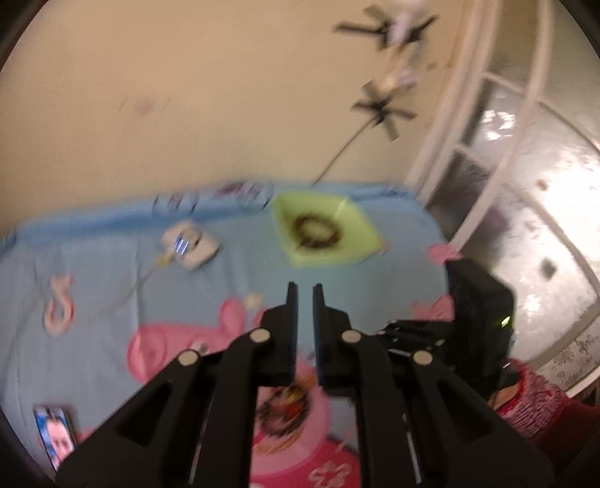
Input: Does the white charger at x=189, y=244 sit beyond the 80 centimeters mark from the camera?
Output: No.
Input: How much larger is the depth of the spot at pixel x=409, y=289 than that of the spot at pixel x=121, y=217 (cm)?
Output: ~8.0 centimeters.
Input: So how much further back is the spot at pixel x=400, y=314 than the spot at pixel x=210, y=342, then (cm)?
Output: ~9.9 centimeters.
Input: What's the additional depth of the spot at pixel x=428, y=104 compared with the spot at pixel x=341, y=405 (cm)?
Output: ~30.0 centimeters.
